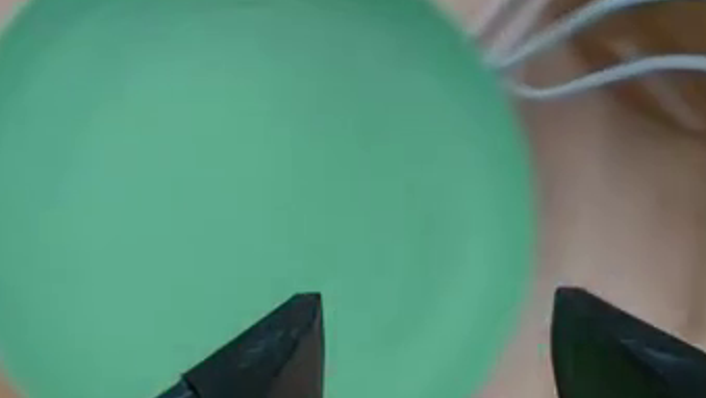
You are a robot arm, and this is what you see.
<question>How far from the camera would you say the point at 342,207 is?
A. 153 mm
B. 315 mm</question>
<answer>B</answer>
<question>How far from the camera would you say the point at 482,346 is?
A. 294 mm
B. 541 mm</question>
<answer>A</answer>
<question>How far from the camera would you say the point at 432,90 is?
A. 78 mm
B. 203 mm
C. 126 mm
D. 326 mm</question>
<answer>D</answer>
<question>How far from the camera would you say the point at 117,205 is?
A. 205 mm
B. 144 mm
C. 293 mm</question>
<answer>C</answer>
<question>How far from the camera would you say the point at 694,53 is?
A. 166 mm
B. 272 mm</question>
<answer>B</answer>
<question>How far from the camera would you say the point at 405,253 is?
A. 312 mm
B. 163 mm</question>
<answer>A</answer>
